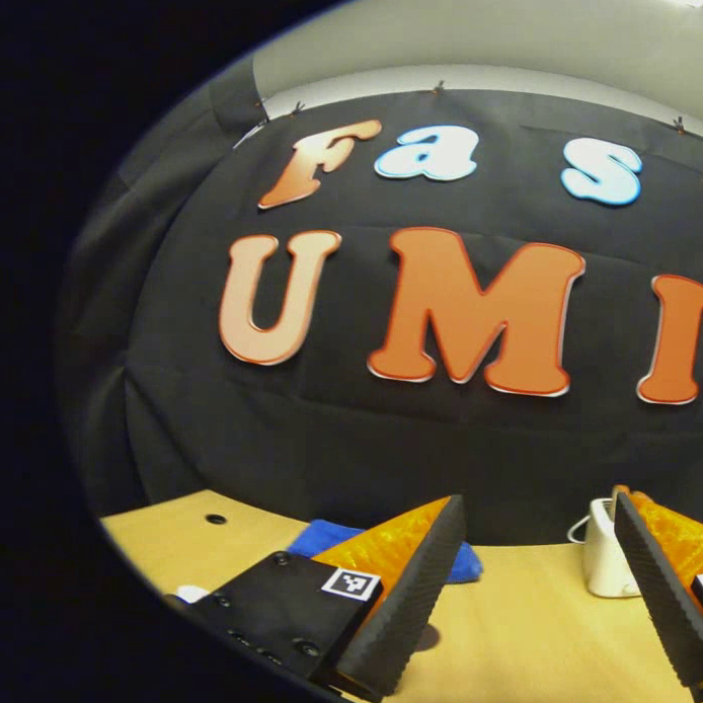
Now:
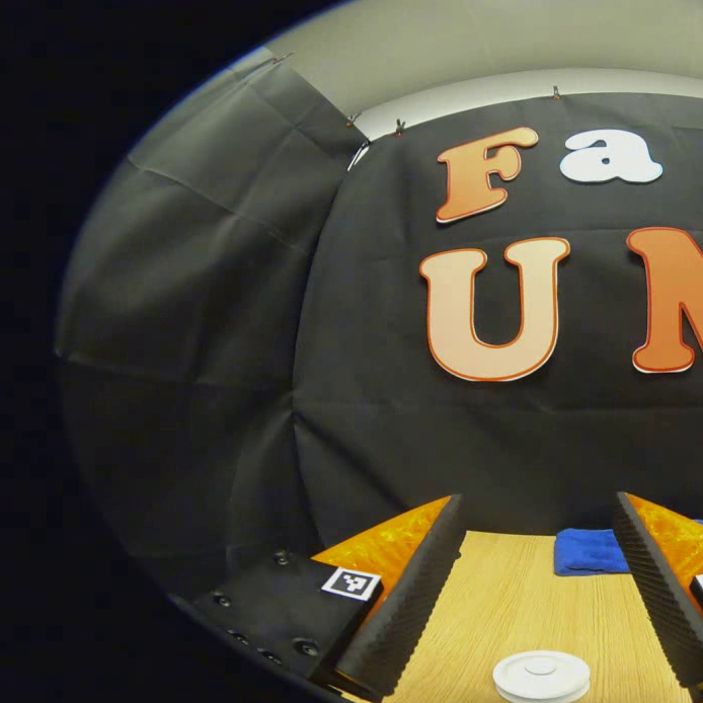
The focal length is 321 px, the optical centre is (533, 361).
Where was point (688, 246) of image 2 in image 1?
[455, 250]
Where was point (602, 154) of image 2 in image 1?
[423, 150]
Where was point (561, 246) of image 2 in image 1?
[332, 240]
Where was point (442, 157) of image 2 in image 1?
[297, 144]
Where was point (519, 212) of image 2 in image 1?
[321, 203]
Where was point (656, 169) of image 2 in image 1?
[469, 168]
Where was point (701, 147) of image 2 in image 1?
[536, 147]
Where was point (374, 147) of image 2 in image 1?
[267, 126]
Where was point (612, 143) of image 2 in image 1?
[443, 139]
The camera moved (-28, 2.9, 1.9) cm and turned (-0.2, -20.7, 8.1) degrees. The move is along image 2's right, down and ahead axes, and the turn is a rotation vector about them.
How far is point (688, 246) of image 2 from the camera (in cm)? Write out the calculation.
Match in image 1: (455, 250)
Lens distortion: too large to triangulate
Depth by eye ≈ 54.3 cm
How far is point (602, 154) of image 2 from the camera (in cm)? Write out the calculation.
Match in image 1: (423, 150)
Lens distortion: too large to triangulate
Depth by eye ≈ 61.7 cm
